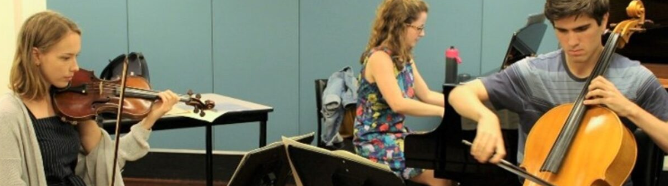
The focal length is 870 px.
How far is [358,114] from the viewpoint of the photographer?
384cm

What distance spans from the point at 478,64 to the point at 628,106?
9.72 ft

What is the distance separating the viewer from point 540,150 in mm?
2179

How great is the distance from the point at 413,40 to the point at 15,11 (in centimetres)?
266

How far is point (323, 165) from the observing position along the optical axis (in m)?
2.52

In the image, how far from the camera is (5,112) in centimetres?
247

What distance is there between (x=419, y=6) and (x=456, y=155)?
81cm

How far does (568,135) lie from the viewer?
209 centimetres

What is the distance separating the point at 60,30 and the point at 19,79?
0.18 metres

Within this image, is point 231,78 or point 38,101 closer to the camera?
point 38,101

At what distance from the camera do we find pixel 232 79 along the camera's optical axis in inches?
206

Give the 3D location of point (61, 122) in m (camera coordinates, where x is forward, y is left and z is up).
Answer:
(2.64, 0.83, -0.09)

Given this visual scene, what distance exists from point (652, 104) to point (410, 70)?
162cm

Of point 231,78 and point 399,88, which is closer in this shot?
point 399,88

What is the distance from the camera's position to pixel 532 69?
8.04ft

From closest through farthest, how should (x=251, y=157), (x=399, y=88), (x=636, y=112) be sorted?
(x=636, y=112), (x=251, y=157), (x=399, y=88)

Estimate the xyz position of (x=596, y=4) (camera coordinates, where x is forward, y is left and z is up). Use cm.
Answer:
(221, -67, 22)

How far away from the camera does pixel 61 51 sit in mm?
2557

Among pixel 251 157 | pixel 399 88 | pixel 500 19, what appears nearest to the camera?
pixel 251 157

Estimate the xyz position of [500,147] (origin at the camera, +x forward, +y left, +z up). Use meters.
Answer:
(2.16, -0.41, -0.14)

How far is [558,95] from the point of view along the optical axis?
2.39 metres

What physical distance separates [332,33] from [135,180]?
1.52 m

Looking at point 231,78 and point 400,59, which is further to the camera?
point 231,78
